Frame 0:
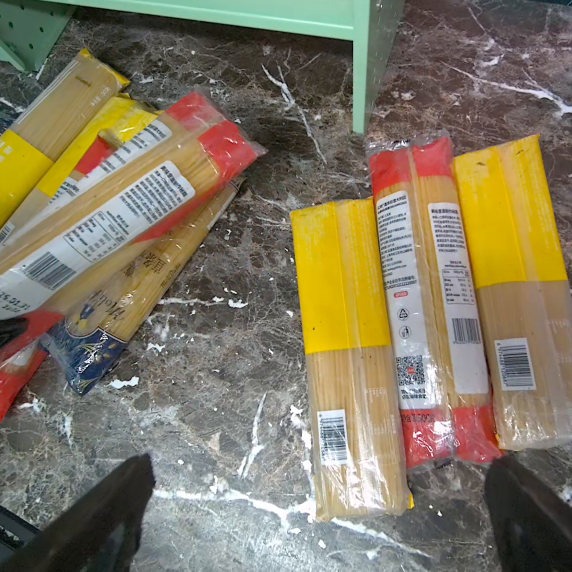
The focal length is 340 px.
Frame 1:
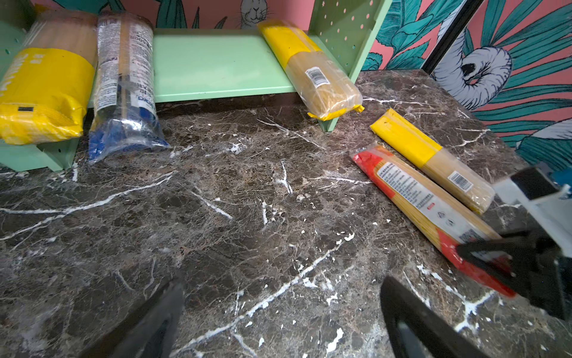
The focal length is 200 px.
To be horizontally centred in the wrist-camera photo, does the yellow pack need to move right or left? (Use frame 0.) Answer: Left.
